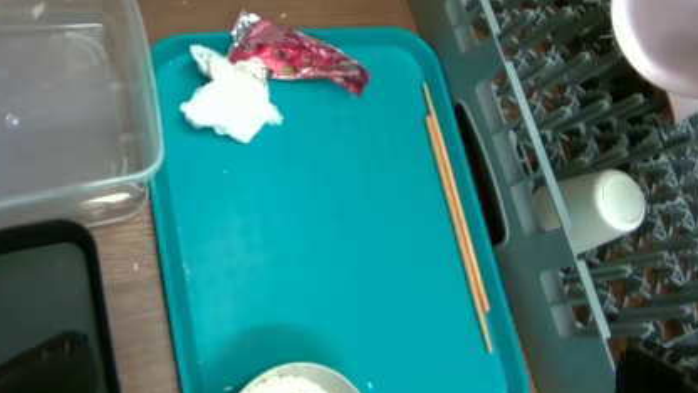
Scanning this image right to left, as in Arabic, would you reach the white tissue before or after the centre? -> after
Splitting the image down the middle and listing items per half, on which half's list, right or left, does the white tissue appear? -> left
